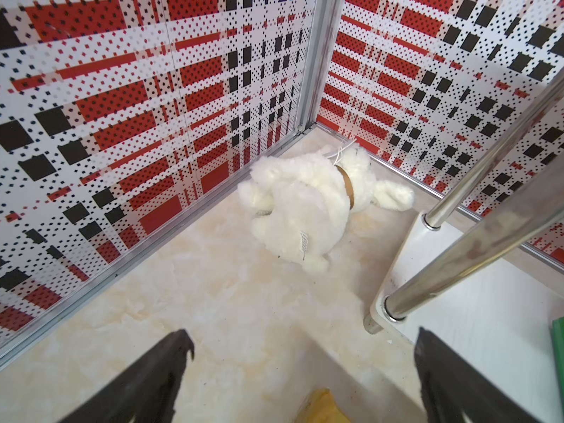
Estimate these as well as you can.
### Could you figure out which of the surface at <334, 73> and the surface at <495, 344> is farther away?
The surface at <334, 73>

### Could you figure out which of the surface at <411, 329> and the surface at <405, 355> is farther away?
The surface at <405, 355>

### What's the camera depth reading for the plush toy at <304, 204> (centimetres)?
28.5 centimeters

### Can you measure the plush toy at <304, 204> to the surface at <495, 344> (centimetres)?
26.7 centimeters

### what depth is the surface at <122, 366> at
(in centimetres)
26.9 centimeters

